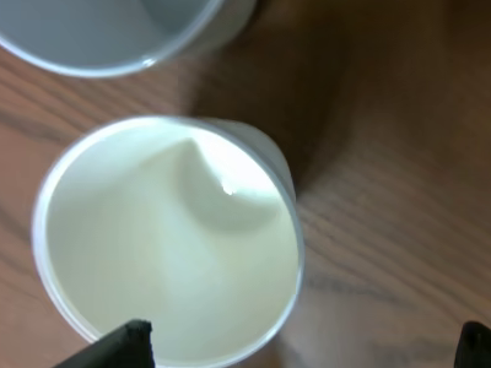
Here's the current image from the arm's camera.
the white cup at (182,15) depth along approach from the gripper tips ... 4.5 inches
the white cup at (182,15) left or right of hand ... left
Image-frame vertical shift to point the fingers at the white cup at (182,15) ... up
